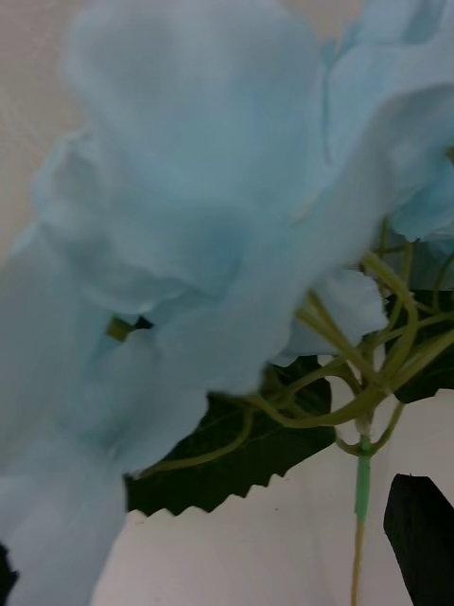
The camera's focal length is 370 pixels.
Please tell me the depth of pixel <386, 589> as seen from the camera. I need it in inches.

6.9 in

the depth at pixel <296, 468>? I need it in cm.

16.2 cm

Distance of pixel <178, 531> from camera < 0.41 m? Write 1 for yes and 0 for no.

1

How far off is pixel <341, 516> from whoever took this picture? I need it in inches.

6.6 in

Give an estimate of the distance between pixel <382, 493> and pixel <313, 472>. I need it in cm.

3.4 cm

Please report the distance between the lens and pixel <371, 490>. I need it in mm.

164 mm

